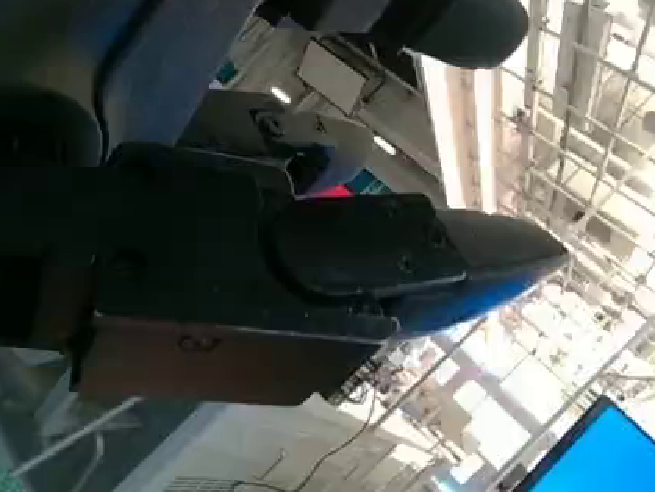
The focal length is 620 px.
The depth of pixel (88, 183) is 2.6 inches.
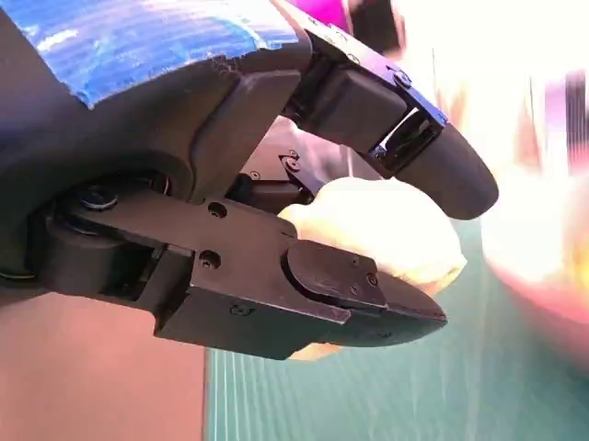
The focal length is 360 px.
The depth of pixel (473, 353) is 12.5 inches.
